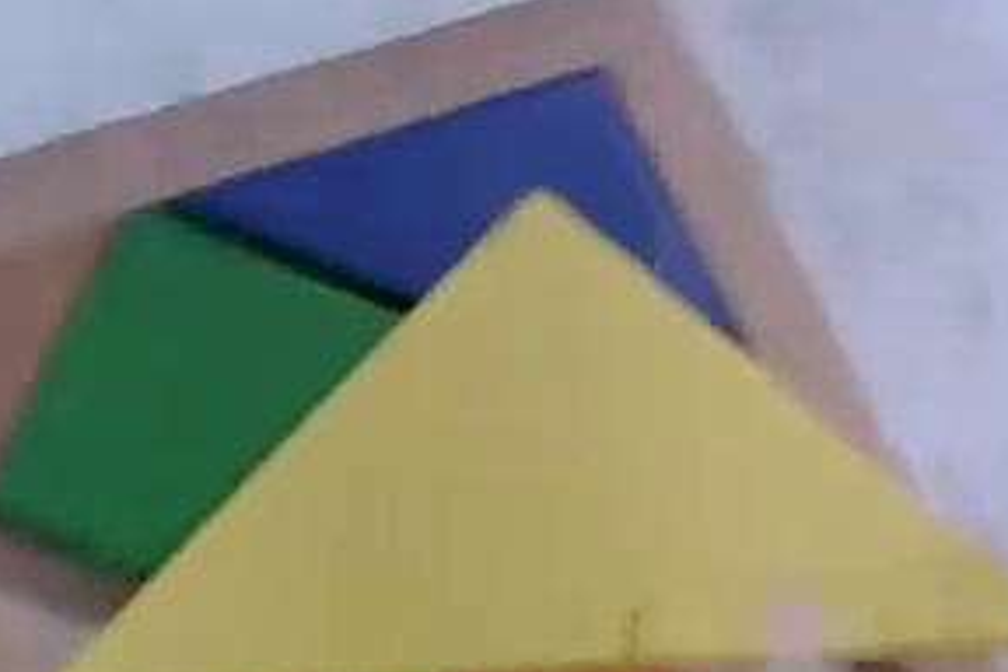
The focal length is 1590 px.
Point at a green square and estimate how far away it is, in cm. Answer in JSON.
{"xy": [201, 348], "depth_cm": 14.7}
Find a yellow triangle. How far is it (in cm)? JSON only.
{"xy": [558, 481], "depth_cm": 14.4}
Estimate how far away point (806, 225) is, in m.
0.16
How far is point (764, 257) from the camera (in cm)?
15.8
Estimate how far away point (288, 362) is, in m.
0.15
